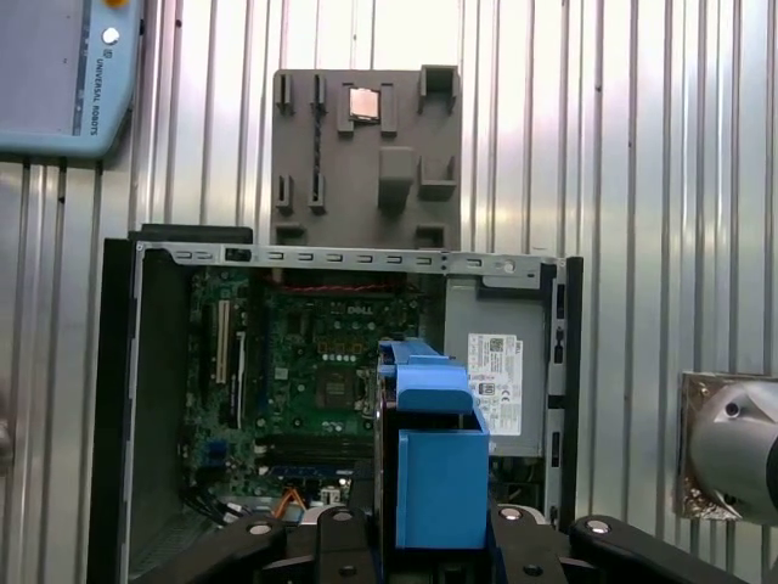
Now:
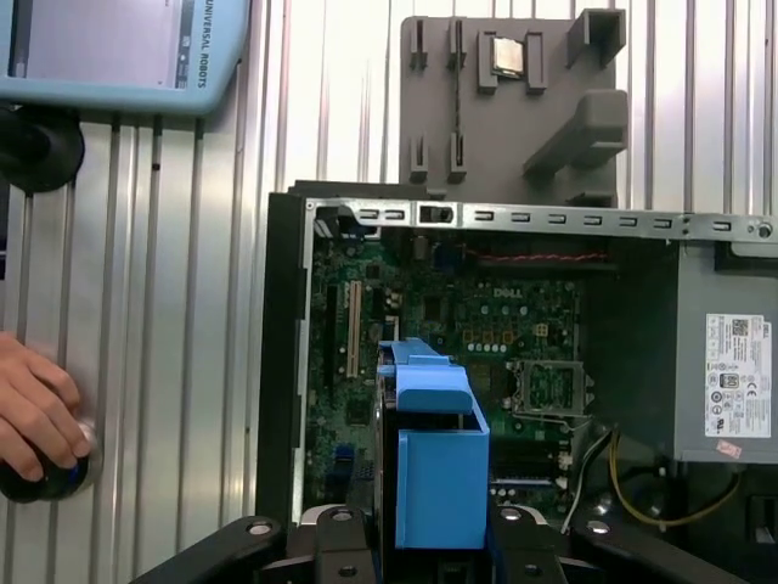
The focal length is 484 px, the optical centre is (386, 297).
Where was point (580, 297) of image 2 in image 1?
[425, 313]
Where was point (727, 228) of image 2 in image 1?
[478, 264]
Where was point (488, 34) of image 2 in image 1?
[345, 85]
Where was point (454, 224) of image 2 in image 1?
[251, 262]
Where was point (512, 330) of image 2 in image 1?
[363, 342]
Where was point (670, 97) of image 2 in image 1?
[511, 137]
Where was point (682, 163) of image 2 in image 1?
[521, 195]
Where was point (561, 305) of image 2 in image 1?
[406, 321]
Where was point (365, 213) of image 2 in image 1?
[181, 254]
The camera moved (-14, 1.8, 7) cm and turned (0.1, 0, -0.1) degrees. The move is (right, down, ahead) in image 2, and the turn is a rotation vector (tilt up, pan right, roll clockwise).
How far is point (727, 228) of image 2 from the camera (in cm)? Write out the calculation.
Match in image 1: (478, 264)
Lens distortion: small
Without the rotation = (478, 264) rotated by (-0.1, 0, 0.1) degrees = (478, 265)
Shift in x = 478 - 727 = -249 px
Pixels from centre = 478 - 386 = 92 px
Depth = (focal length * move right - pixels from centre * move ahead) / shift = (484 * (-14) - 92 * 7) / (-249) = (-6776 - 644) / (-249) = -7420 / (-249) = 29.8 cm
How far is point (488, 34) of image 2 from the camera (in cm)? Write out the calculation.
Match in image 1: (345, 85)
Lens distortion: small
Without the rotation = (345, 85) rotated by (-0.1, 0, 0.1) degrees = (345, 86)
Shift in x = 345 - 488 = -143 px
Pixels from centre = 345 - 386 = -41 px
Depth = (focal length * move right - pixels from centre * move ahead) / shift = (484 * (-14) - (-41) * 7) / (-143) = (-6776 - (-287)) / (-143) = -6489 / (-143) = 45.4 cm
